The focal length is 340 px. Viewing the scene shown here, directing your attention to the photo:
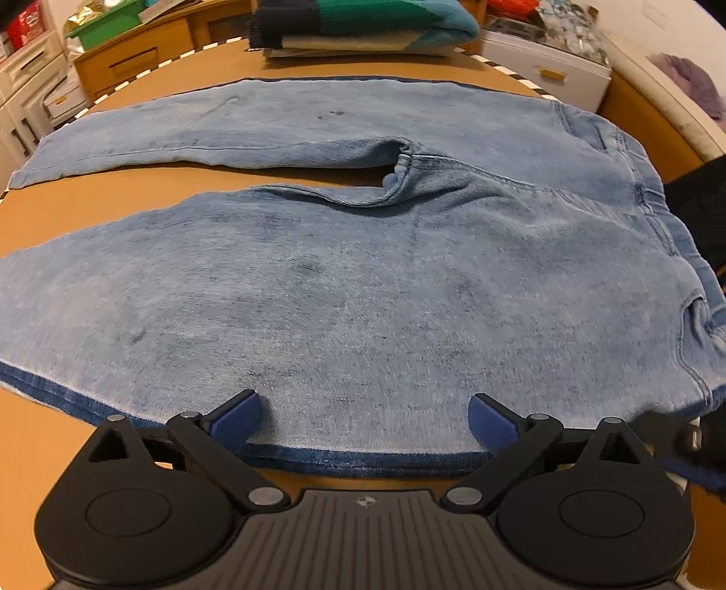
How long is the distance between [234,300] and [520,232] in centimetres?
16.2

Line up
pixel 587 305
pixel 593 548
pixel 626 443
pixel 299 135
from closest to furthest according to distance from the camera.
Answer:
pixel 593 548 < pixel 626 443 < pixel 587 305 < pixel 299 135

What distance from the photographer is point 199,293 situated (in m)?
0.169

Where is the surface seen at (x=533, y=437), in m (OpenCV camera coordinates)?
(0.045, 0.034, 0.081)

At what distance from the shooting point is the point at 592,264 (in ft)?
0.568

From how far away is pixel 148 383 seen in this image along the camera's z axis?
14.5cm

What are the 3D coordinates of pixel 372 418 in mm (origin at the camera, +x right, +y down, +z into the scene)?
(2, 45, 140)

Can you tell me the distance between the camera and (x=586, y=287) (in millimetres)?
167

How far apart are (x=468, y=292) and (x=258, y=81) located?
1.097 ft

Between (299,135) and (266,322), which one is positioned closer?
(266,322)

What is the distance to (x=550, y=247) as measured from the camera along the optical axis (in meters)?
0.177

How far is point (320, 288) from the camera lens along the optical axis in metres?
0.170

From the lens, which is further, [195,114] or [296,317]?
[195,114]

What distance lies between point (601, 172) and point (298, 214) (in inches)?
9.00

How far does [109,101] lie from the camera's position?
379mm

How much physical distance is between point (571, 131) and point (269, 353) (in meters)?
0.309

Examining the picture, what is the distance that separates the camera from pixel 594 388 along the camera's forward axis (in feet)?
0.462

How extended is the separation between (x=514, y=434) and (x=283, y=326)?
113 mm

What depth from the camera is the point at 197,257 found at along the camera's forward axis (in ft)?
0.594

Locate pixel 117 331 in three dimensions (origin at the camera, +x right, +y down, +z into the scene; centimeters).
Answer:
(-14.3, 1.1, 15.8)

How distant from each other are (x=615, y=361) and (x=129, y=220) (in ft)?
1.081

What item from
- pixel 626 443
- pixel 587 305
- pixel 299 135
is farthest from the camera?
pixel 299 135

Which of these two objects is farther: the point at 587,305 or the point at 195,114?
the point at 195,114
